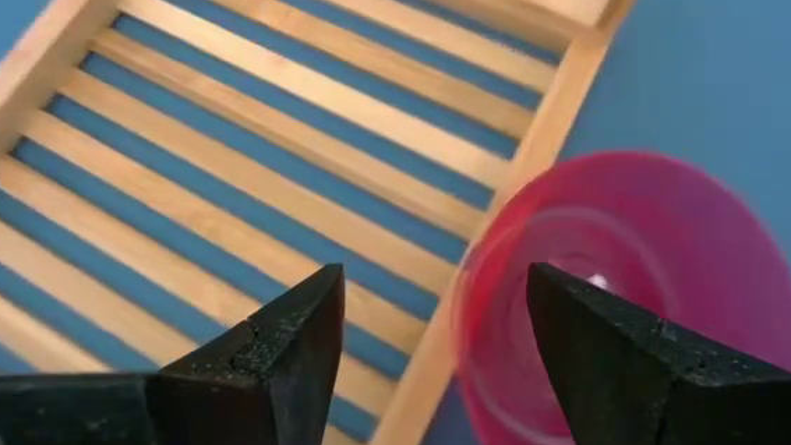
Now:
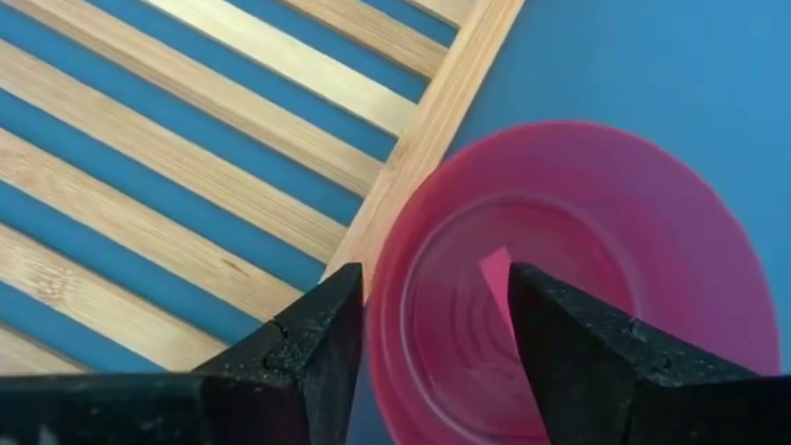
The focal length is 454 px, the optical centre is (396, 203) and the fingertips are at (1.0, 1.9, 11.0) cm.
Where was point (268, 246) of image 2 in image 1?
[390, 280]
